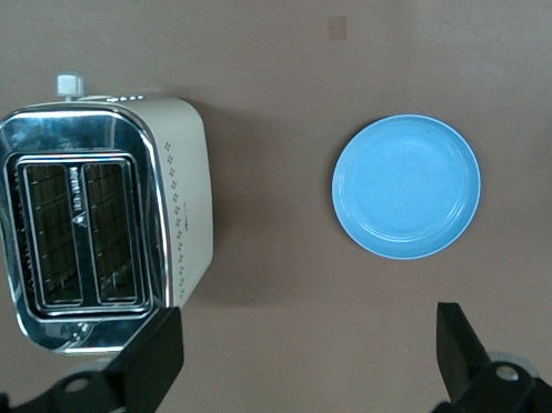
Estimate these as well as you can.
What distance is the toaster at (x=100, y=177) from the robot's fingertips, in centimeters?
It measures 32.2 cm.

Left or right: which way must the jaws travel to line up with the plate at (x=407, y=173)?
The plate at (x=407, y=173)? right.

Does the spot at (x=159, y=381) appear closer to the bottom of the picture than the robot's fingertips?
Yes.

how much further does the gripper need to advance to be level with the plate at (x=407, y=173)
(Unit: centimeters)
42.2 cm in the pointing direction.

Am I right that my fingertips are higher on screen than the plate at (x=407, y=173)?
No.

